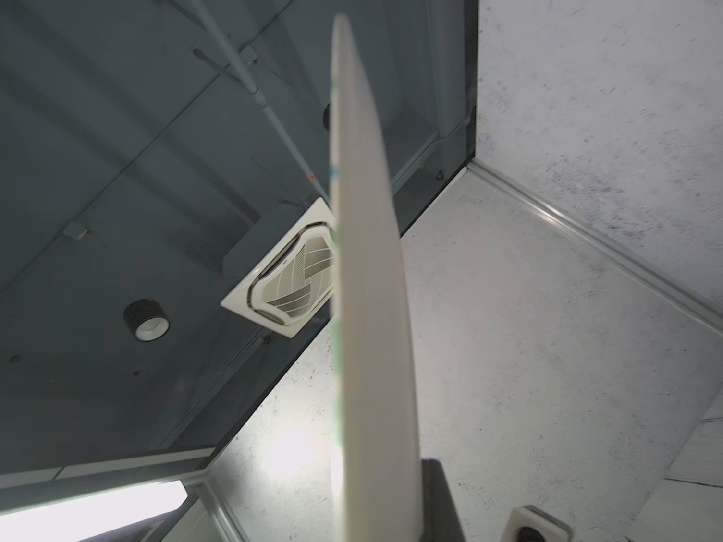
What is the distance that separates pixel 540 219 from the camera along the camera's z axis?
715 mm

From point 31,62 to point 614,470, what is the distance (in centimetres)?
208.3

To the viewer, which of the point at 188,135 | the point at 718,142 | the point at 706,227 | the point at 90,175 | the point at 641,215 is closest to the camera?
the point at 718,142

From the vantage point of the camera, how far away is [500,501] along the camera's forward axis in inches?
22.18

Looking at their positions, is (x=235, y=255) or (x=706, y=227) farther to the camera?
(x=235, y=255)

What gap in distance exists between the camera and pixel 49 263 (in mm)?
1645

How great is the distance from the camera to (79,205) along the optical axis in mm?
1609

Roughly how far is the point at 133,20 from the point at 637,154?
1.808m

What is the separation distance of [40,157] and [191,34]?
0.783 metres

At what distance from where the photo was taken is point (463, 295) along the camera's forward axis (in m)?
0.705

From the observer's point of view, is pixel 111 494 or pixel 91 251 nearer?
pixel 111 494

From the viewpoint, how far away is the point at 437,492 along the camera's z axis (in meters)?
0.071

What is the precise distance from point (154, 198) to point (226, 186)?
0.368 m

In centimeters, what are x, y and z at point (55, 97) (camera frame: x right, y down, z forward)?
(-116.5, -62.2, 139.0)

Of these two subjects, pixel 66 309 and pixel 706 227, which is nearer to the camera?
pixel 706 227

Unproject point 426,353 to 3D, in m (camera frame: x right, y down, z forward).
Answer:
(0.143, 0.168, 0.683)

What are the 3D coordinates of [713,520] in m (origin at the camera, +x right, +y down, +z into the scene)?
(0.594, 0.392, 0.472)

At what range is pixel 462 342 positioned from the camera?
672mm

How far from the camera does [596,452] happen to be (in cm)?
54.7

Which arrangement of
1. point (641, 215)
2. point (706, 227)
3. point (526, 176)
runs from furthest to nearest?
point (526, 176), point (641, 215), point (706, 227)

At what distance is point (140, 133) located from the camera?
163.0cm

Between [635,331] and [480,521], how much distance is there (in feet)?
1.512

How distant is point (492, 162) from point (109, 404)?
8.546ft
